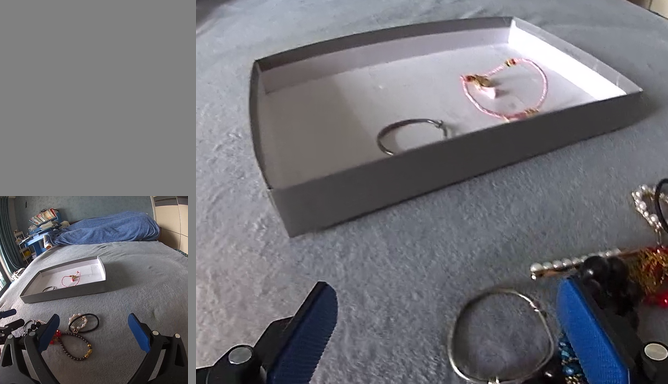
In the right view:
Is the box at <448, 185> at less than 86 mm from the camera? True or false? false
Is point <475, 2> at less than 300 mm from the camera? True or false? false
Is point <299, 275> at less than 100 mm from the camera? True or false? false
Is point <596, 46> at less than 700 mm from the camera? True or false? true
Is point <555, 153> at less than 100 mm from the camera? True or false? false
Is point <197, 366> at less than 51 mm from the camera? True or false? false
